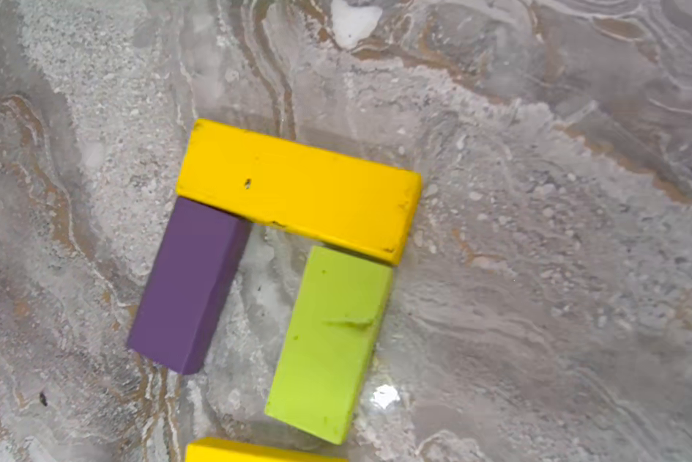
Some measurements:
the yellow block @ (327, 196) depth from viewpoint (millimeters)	177
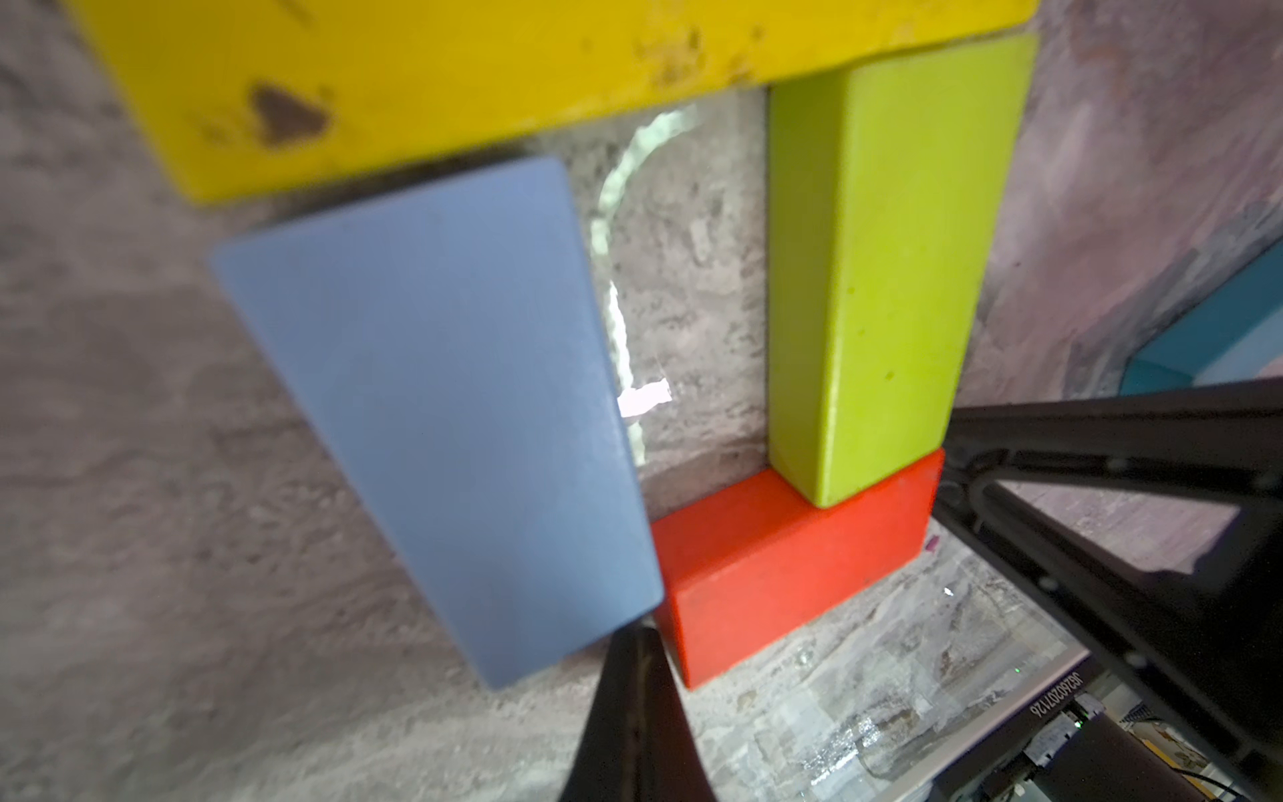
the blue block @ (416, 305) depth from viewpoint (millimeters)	39
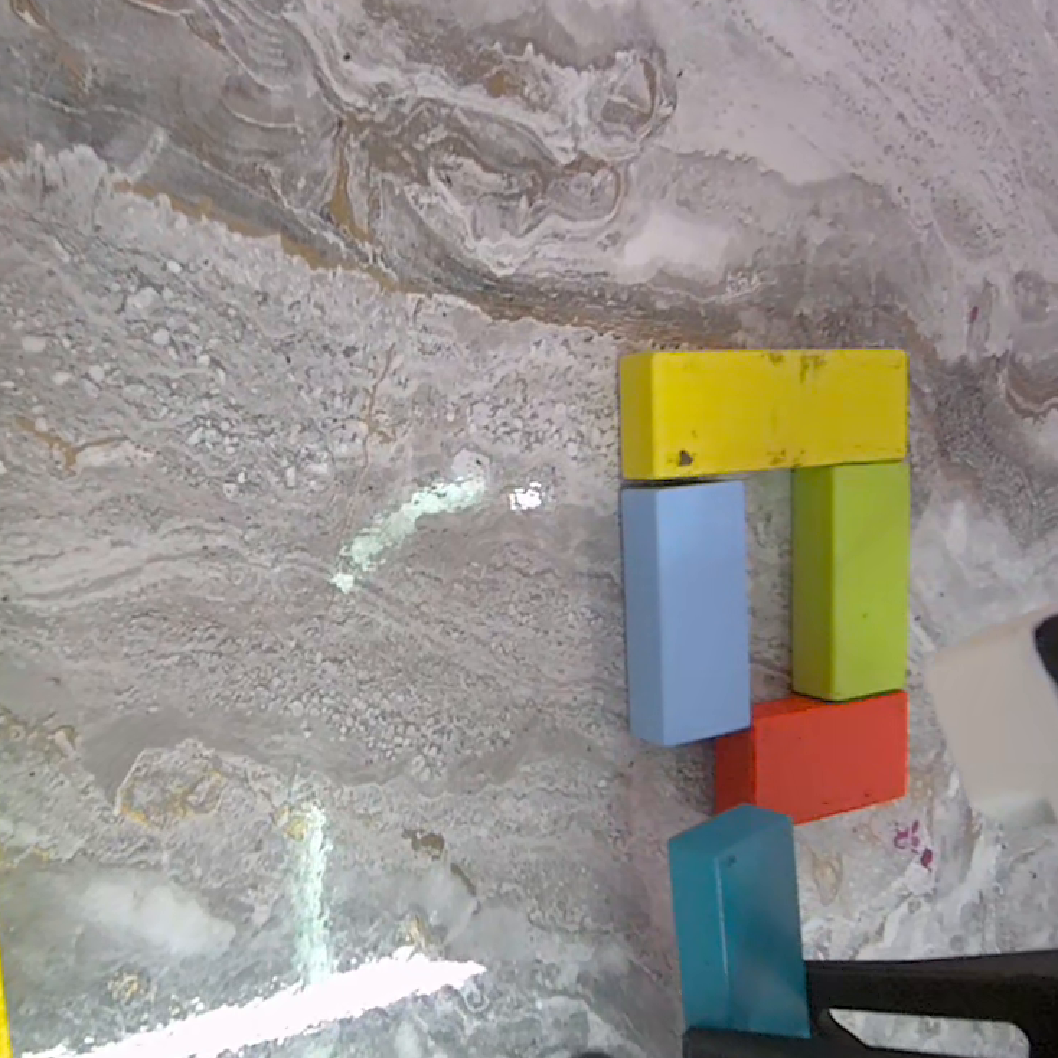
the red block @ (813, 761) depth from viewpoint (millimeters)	264
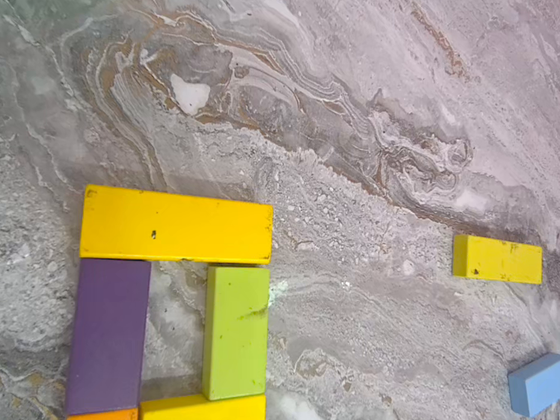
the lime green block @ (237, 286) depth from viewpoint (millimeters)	205
